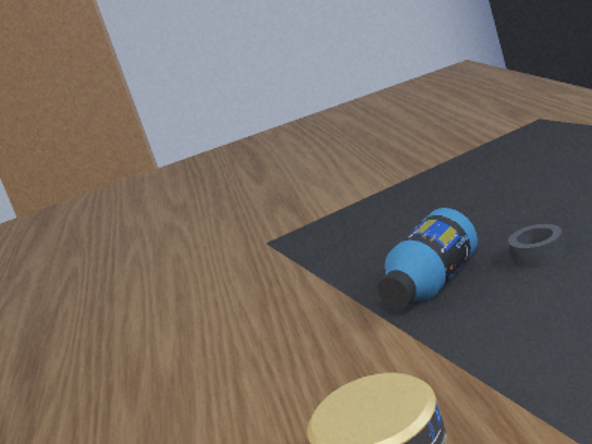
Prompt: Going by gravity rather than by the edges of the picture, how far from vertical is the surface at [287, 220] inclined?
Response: approx. 90°

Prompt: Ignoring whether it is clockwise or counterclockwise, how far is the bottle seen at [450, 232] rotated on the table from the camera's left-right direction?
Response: approx. 53°

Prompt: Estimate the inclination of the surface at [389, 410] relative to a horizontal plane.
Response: approx. 0°

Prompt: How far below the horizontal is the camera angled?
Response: approx. 18°

